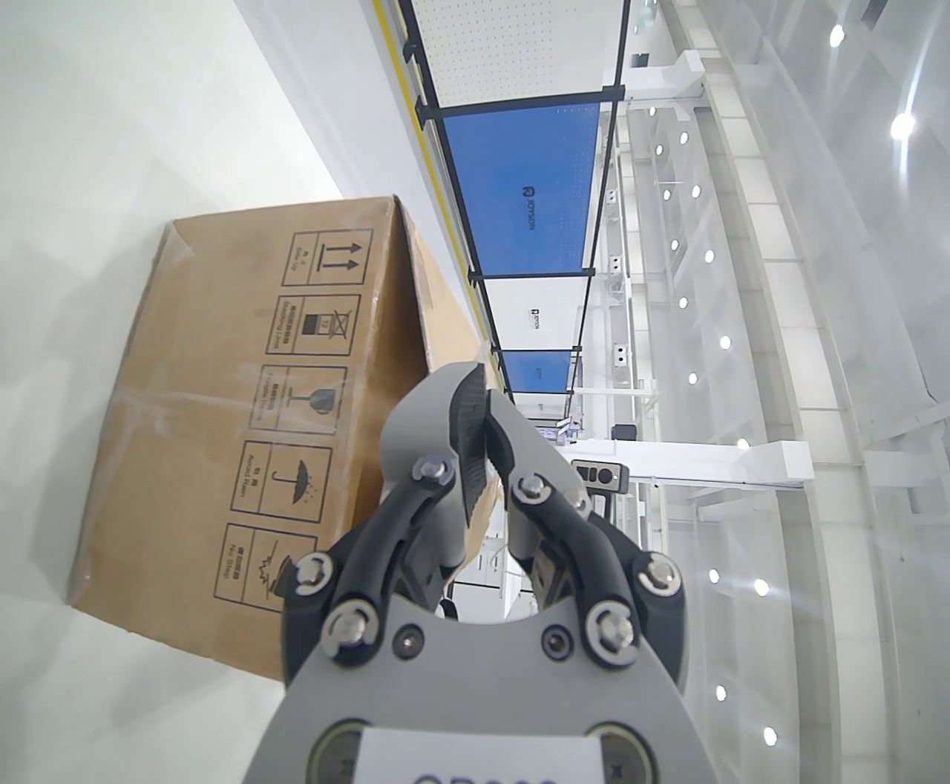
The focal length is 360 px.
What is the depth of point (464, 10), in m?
1.580
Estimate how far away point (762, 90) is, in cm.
474.0
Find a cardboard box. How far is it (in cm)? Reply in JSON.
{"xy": [282, 333], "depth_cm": 18.0}
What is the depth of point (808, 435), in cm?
401.5
